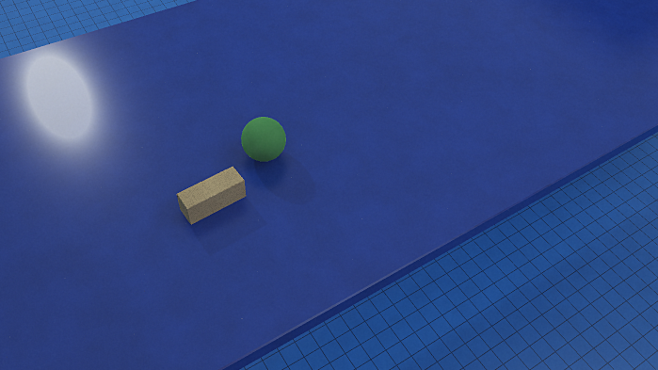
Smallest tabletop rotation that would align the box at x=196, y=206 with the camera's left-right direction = 36°
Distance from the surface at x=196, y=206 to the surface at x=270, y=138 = 14.5 cm
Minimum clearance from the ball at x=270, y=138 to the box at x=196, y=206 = 3.7 cm
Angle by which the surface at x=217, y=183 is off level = 0°
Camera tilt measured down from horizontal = 51°
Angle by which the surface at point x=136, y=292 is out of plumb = 90°
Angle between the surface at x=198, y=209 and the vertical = 1°
